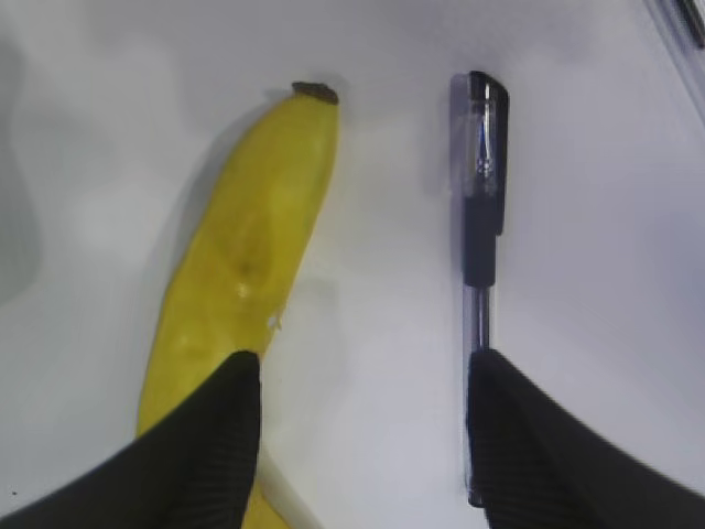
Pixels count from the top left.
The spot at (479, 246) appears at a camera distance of 177 millimeters.
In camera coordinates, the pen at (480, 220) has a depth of 174 millimeters.
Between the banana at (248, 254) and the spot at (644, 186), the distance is 128 millimeters.
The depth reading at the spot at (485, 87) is 167 millimeters.
